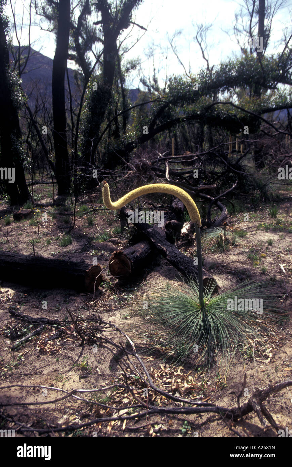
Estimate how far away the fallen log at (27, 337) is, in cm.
322.1
